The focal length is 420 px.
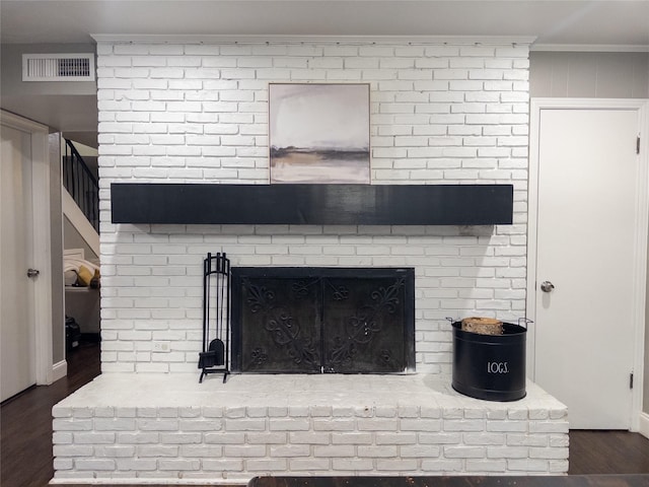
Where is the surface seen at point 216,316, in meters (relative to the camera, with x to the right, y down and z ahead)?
(-0.71, 0.47, 2.74)

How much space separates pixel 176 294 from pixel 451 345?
1.84 m

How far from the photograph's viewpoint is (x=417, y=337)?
2744mm

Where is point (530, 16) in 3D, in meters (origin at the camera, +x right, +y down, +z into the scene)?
(1.19, -1.31, 2.42)

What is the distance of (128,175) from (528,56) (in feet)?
9.01

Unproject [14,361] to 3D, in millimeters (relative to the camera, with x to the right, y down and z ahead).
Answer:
(-2491, 950, 3361)

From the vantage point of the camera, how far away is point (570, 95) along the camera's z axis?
2.79 meters

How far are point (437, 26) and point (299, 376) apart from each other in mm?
2323

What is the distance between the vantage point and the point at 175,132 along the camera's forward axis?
271 cm

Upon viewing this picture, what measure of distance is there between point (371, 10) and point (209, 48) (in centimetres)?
107

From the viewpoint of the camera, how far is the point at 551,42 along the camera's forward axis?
2727mm

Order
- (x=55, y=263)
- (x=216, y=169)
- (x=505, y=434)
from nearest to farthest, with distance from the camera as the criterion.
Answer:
(x=505, y=434) < (x=216, y=169) < (x=55, y=263)

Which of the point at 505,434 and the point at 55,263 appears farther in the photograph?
the point at 55,263

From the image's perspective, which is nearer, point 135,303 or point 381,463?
point 381,463

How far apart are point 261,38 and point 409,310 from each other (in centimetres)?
199

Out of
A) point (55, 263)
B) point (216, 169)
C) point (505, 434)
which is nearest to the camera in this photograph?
point (505, 434)

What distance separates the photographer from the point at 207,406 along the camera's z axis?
7.41ft

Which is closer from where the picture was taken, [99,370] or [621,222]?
[621,222]

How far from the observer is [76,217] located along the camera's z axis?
5.71m

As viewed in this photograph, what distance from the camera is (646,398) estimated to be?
2.79 meters

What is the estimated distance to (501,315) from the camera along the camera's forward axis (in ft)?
9.01

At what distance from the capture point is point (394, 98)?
107 inches

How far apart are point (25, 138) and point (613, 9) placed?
4319 millimetres
